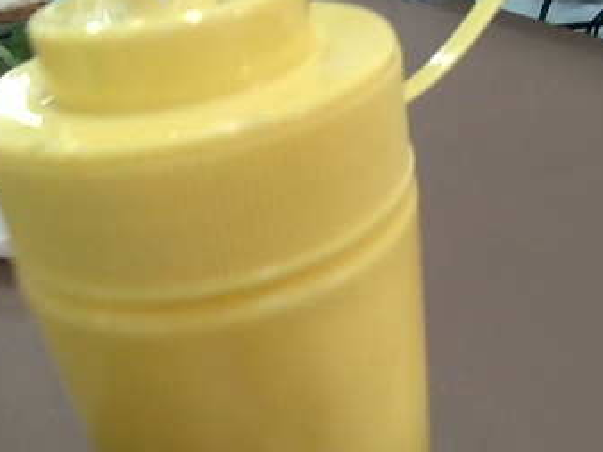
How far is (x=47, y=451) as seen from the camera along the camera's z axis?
258 millimetres

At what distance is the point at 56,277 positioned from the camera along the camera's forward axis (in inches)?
3.38

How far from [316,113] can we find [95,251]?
1.19 inches

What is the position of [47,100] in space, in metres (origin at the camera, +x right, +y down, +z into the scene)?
(-0.032, -0.015, 0.086)

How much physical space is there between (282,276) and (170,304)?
0.01 m

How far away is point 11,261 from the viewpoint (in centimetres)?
38.7

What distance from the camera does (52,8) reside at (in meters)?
0.09

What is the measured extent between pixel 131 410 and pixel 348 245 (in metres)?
0.04

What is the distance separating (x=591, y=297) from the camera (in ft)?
0.95

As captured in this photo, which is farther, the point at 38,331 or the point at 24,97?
the point at 38,331

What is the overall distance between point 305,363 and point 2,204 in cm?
4.3

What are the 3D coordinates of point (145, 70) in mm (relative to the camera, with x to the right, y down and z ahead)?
(-17, -17, 77)

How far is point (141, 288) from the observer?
0.08 m

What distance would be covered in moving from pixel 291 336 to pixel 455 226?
10.92 inches

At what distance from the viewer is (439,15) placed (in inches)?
26.68

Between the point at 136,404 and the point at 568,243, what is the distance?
0.911 ft

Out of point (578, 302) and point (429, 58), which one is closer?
point (578, 302)

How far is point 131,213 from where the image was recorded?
77 mm

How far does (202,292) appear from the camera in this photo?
8.2 centimetres

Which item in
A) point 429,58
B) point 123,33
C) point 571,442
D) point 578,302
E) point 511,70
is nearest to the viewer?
point 123,33

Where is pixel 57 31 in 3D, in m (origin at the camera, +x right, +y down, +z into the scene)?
(-0.028, -0.022, 0.080)

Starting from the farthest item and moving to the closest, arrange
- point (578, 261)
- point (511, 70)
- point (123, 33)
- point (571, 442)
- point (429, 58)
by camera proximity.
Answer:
point (429, 58) > point (511, 70) > point (578, 261) > point (571, 442) > point (123, 33)

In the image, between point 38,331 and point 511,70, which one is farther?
point 511,70
